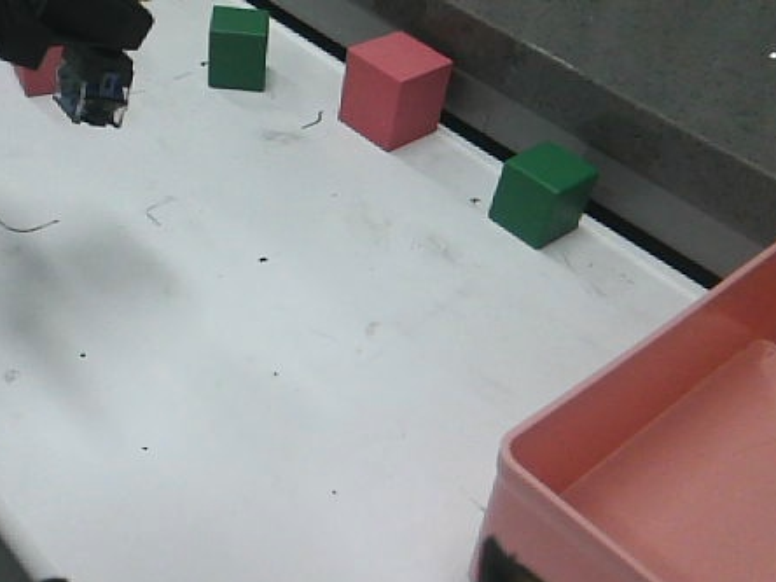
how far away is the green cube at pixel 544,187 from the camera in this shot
I'd estimate 23.4 inches.
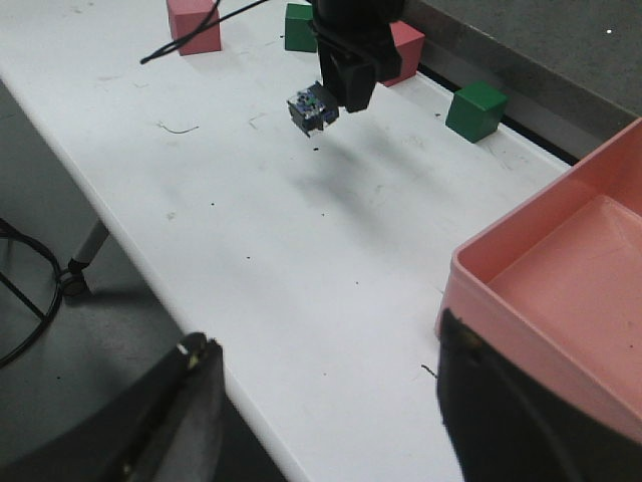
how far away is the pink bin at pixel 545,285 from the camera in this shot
I'd estimate 18.9 inches.
